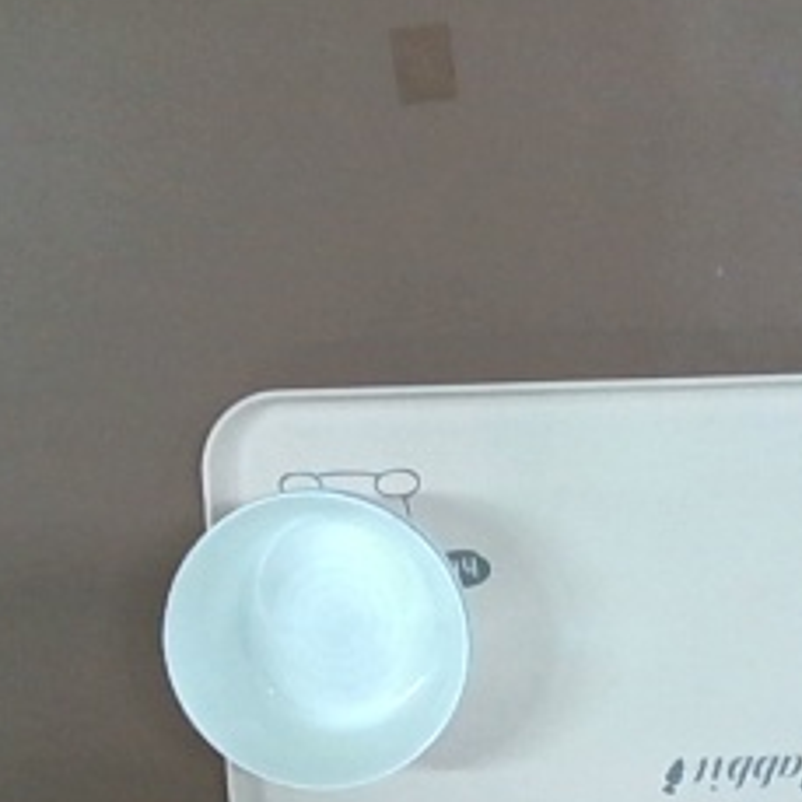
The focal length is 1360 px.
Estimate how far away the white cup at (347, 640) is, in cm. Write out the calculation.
Physical size ~ 11.7 cm
Edges: (166, 640), (467, 640)
Apparent size = 467 - 166 = 301 px
Depth = focal length * physical size / apparent size = 1360 * 11.7 / 301 = 52.9 cm
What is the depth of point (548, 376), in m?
0.568
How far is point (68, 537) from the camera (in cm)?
58.0
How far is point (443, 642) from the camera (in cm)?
55.0
